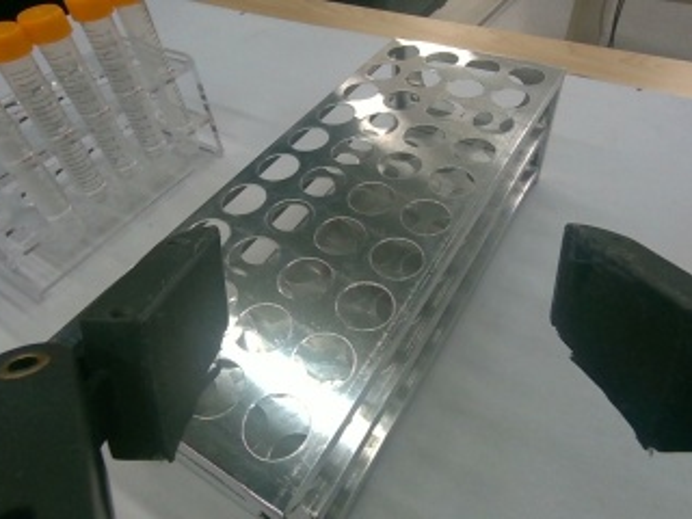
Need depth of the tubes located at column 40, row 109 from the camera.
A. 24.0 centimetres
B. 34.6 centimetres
A
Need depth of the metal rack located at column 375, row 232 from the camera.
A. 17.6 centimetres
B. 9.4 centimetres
A
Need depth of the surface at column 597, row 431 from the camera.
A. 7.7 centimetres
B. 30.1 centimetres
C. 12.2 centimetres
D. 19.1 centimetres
D
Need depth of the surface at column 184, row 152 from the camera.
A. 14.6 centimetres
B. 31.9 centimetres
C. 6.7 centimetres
B
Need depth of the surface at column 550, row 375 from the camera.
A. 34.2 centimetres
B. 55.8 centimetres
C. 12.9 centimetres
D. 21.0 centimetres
D
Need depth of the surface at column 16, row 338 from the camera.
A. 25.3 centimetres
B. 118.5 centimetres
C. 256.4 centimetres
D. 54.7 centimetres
A
